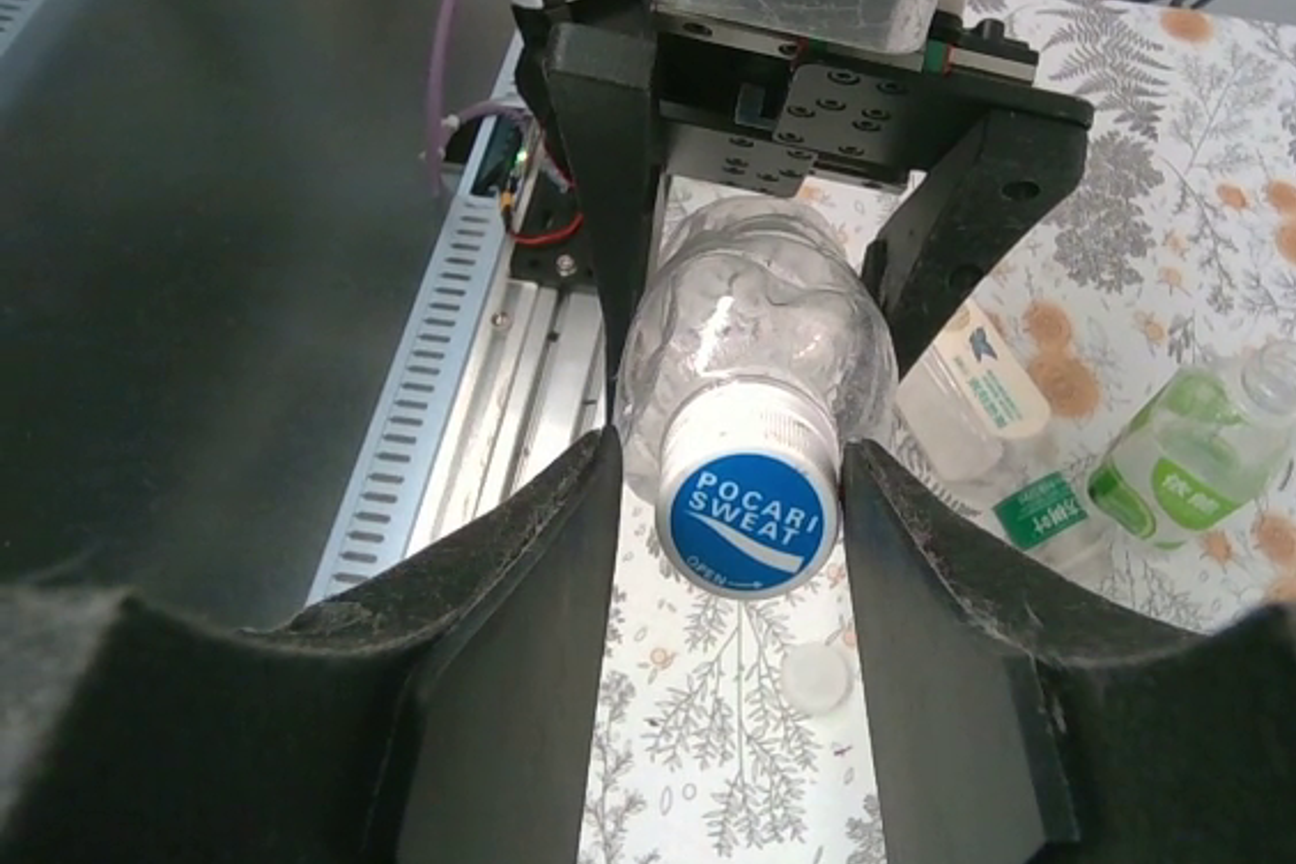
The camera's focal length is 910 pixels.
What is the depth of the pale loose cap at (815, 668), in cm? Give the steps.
Physical span ≈ 3.3 cm
Edge pixels: (814, 643), (819, 714)
Apparent span = √((819 - 814)² + (714 - 643)²) = 71 px
Distance = focal length · physical span / apparent span = 910 · 3.3 / 71 = 42.3 cm
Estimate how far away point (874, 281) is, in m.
0.251
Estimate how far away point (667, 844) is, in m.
0.404
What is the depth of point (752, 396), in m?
0.150
